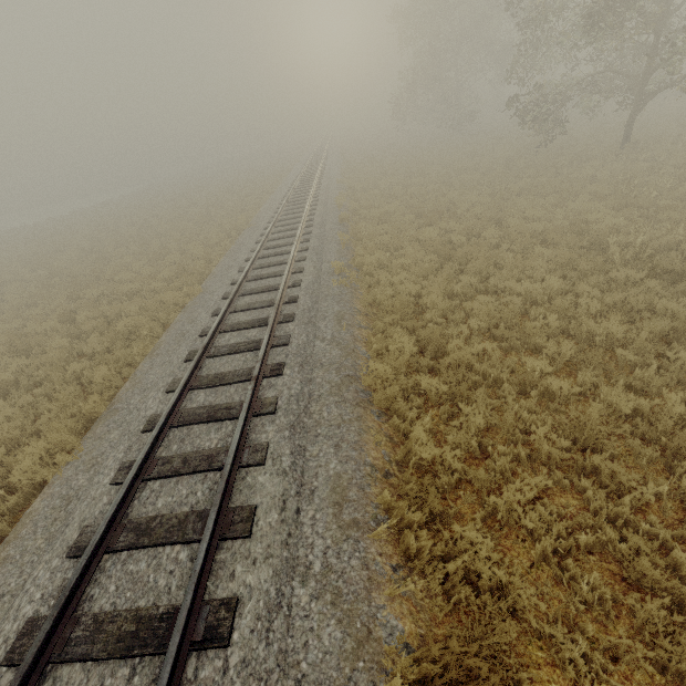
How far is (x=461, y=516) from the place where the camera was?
481 cm

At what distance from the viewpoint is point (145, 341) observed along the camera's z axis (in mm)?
10388

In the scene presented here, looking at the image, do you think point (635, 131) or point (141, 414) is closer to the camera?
point (141, 414)

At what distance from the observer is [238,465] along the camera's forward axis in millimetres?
5316

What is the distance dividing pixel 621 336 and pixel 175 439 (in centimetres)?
838

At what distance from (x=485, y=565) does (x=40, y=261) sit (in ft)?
86.3

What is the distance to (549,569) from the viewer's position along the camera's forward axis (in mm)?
4183

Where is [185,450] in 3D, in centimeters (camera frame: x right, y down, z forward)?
(-262, 179, 586)

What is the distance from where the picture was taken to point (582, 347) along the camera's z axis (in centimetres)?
692

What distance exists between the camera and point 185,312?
11084 millimetres

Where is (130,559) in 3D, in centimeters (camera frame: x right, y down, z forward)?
(-270, 274, 446)

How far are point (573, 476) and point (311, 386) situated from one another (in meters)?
4.41

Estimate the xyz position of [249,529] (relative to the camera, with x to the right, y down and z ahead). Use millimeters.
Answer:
(-1180, 2350, 4447)

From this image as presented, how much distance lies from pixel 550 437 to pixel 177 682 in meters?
5.23

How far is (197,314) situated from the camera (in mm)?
10702

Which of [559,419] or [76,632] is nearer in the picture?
[76,632]

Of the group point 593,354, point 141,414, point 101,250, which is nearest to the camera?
point 593,354

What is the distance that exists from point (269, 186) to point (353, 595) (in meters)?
31.0

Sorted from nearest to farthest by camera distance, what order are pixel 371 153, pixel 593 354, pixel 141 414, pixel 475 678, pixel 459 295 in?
pixel 475 678
pixel 593 354
pixel 141 414
pixel 459 295
pixel 371 153

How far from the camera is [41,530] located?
5.23m

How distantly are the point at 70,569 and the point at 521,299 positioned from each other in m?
9.86

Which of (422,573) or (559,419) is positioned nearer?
(422,573)

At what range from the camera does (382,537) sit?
4432 millimetres
